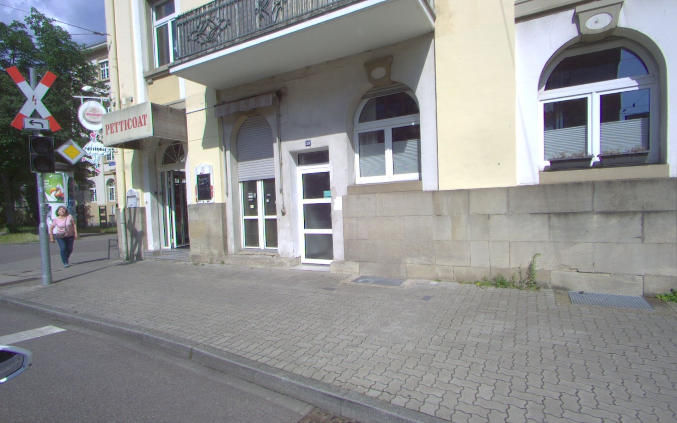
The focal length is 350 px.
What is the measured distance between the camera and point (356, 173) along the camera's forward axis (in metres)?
7.17

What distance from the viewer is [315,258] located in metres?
7.84

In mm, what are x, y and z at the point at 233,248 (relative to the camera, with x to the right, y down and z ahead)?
(-2592, 731, 8545)

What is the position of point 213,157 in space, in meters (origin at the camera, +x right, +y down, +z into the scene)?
(-3.14, -1.46, 8.62)

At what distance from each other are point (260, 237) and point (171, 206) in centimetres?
411

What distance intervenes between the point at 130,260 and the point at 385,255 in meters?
8.03

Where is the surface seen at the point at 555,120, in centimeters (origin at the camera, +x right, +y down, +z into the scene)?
(352, -153, 563)

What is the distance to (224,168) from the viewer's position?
8551mm

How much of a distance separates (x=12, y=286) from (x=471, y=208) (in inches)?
375

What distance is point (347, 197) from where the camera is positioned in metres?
6.72

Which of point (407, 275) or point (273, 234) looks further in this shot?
point (273, 234)

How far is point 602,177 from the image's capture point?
490 centimetres

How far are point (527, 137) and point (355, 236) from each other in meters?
3.30

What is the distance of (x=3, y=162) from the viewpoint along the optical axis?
75.1 feet

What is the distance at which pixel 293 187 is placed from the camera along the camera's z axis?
7.71 metres

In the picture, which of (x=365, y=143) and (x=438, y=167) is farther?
(x=365, y=143)

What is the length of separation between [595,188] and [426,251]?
8.41ft

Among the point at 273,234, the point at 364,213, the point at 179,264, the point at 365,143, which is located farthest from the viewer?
the point at 179,264

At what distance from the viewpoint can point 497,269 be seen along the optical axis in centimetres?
549

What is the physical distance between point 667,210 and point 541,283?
1743mm

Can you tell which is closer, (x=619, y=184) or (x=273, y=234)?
(x=619, y=184)

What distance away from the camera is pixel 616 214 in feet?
15.6

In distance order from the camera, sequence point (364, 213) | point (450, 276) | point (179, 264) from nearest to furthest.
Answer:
1. point (450, 276)
2. point (364, 213)
3. point (179, 264)
